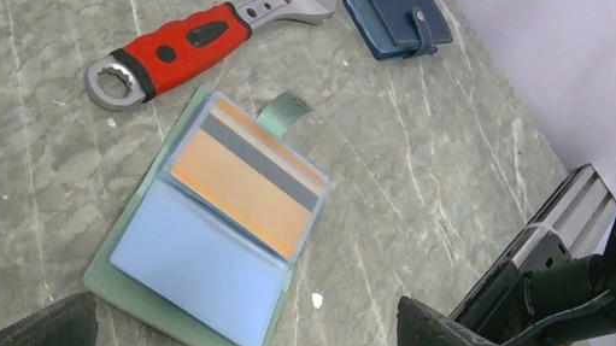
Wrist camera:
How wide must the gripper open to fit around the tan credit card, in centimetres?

Roughly 8.8cm.

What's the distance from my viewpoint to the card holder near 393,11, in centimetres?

Roughly 46.2cm.

